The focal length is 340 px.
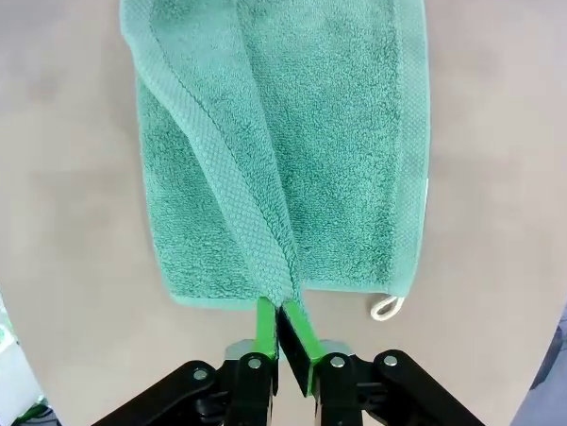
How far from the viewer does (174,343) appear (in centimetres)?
27.1

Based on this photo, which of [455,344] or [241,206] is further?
[455,344]

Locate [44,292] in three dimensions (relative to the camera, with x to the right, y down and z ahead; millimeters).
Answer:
(-232, 75, 267)

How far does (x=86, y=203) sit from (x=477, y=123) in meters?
0.30

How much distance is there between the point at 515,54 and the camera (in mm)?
190

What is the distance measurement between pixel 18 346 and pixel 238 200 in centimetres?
58.8

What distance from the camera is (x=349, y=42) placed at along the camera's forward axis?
197mm

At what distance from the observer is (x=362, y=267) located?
0.24 meters

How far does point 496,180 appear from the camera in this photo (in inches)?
8.59

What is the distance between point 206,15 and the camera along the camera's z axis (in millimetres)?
176

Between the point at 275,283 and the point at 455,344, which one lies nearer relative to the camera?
the point at 275,283

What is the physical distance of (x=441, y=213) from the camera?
0.23 m

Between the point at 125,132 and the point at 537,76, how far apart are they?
1.020ft

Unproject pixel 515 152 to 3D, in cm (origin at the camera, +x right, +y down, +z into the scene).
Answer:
(17.3, -4.7, 21.1)

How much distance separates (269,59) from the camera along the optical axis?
201 mm

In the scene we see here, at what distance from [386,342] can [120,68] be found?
0.30 metres

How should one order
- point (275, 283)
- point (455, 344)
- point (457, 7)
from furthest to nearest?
point (455, 344) > point (457, 7) > point (275, 283)
